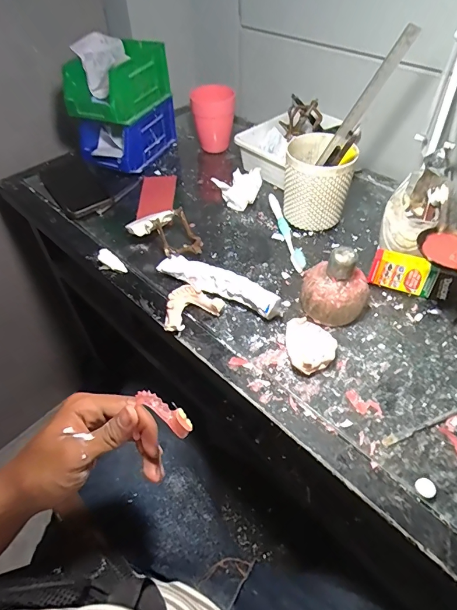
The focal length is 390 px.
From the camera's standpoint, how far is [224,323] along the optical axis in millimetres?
478

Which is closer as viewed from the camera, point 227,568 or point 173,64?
point 227,568

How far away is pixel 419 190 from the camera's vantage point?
1.625 ft

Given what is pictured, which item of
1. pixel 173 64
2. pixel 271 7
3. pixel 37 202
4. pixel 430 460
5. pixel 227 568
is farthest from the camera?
pixel 173 64

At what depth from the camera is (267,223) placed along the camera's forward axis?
0.599 meters

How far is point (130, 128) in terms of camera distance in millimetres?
622

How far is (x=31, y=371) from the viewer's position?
103.8 centimetres

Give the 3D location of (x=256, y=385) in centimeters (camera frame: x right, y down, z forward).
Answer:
(3.0, 8.7, 42.5)

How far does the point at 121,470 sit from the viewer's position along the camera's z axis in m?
0.531

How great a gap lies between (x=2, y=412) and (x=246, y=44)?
1060 mm

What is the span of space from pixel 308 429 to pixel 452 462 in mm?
133

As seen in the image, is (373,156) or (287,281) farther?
(373,156)

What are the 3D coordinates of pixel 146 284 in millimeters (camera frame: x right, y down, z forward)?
(-110, -27, 523)

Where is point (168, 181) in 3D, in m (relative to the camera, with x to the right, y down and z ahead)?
(-0.103, -0.211, 0.671)

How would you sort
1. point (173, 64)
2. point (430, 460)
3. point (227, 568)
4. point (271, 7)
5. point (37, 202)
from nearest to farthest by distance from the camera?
1. point (430, 460)
2. point (227, 568)
3. point (37, 202)
4. point (271, 7)
5. point (173, 64)

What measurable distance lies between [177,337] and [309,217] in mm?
263

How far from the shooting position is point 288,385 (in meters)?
0.422

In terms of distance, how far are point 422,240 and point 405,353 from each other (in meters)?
0.126

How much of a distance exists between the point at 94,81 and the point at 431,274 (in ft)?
1.925

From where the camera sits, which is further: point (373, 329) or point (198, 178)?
point (198, 178)

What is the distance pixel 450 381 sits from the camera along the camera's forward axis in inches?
16.52

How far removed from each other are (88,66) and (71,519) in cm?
65.4

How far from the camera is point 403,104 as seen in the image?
0.620 meters
